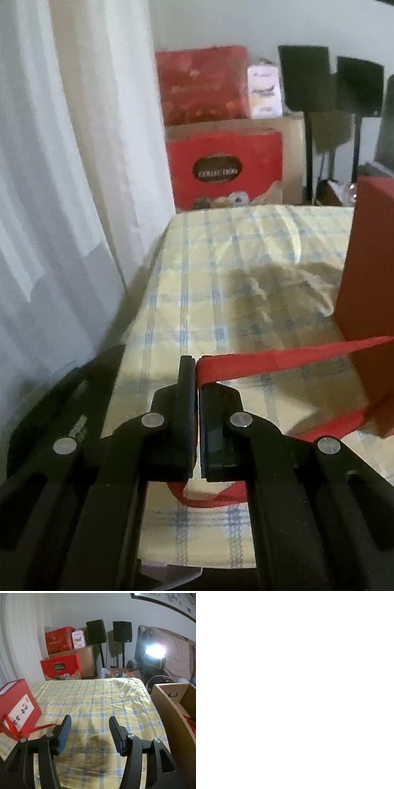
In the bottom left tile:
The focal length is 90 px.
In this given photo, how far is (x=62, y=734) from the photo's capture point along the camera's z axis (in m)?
0.075

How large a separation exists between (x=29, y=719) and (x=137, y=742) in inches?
9.53

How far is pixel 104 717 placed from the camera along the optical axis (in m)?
0.218

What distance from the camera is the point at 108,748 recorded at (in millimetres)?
151

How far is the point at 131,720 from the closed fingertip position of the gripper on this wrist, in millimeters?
120

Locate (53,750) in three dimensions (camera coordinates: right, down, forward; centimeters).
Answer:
(-3.5, 4.8, 5.6)

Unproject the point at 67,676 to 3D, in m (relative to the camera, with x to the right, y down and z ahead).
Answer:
(-0.252, -0.120, 0.727)

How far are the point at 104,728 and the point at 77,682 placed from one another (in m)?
0.245

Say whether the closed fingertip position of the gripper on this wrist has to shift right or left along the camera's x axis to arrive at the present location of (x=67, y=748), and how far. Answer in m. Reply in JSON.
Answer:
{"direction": "left", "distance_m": 0.050}

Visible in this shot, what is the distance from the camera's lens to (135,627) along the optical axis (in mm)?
827

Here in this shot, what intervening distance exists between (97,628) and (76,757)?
834 millimetres

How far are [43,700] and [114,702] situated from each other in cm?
24.8

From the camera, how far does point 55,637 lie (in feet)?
2.021

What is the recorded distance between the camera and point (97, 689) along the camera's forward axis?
1.067 ft

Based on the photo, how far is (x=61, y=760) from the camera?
0.426ft

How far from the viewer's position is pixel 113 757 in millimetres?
133

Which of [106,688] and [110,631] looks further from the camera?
[110,631]

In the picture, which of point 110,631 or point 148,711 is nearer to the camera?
point 148,711

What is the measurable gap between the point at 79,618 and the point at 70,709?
1.085 meters

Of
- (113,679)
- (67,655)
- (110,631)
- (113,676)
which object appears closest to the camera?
(113,679)

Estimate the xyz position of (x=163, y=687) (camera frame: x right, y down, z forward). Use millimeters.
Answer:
(234, -14, 269)

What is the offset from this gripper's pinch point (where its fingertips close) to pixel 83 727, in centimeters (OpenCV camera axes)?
(-2.2, 4.4, 6.9)

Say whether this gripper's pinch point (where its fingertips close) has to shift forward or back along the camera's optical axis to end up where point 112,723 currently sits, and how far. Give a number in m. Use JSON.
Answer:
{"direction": "back", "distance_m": 0.026}

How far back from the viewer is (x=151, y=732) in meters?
0.161

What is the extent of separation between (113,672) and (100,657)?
39.3 cm

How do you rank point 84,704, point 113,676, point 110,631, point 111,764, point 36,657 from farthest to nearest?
1. point 110,631
2. point 113,676
3. point 36,657
4. point 84,704
5. point 111,764

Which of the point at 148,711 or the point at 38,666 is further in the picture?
the point at 38,666
